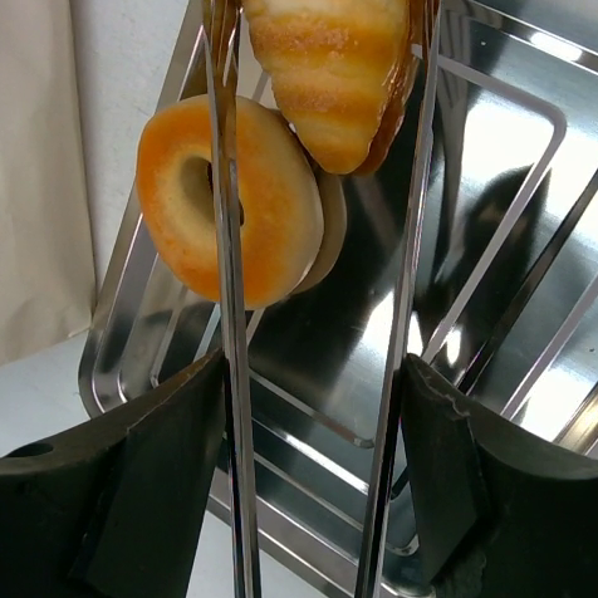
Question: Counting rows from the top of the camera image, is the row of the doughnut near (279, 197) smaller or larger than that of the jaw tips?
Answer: Smaller.

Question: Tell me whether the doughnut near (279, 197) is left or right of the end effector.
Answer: Left.

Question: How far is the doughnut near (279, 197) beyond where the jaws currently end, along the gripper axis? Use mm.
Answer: Approx. 82 millimeters.

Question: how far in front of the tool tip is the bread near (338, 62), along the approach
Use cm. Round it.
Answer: Approx. 10 centimeters.

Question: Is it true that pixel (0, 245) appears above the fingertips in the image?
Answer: Yes.

